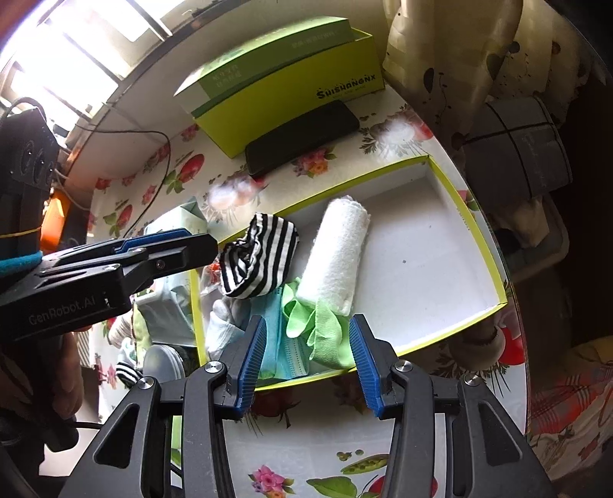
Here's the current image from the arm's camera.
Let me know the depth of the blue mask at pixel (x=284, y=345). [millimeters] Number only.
194
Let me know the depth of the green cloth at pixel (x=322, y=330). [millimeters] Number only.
157
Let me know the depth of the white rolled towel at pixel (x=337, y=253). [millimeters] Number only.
194
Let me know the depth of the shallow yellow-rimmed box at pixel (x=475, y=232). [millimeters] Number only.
156
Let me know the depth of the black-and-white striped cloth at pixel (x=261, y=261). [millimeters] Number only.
196
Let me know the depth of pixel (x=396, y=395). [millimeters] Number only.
67
